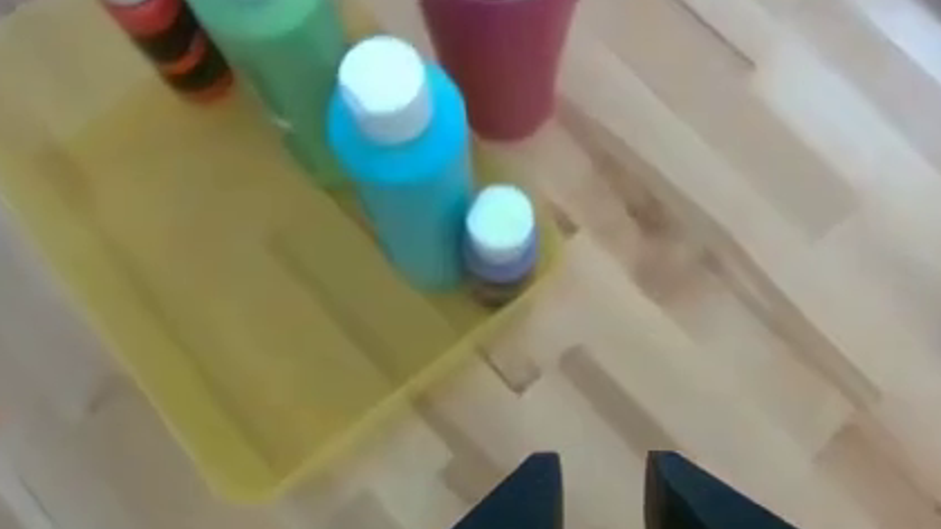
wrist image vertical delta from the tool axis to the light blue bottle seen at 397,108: 5.0 cm up
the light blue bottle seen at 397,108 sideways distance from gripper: 5.9 cm to the left
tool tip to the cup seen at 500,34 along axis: 23.7 cm
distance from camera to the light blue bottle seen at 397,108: 23.3 cm
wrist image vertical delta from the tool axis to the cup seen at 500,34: 7.7 cm up
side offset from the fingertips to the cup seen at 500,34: 3.1 cm to the left
